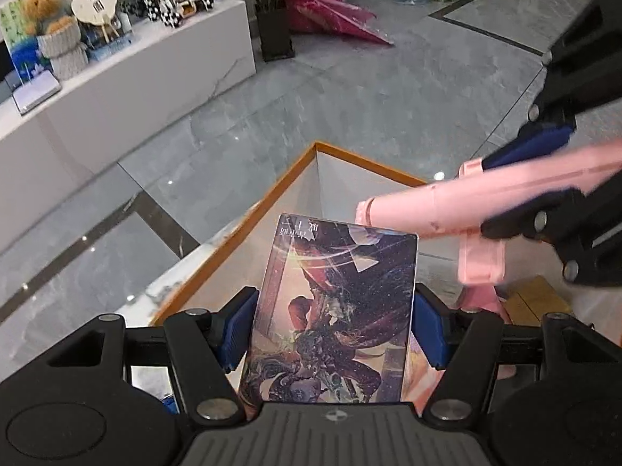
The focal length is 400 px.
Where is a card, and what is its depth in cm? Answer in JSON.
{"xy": [334, 312], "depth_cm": 13.0}
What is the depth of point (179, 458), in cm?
4.7
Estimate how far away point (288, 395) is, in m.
0.114
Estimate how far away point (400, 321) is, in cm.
12.8
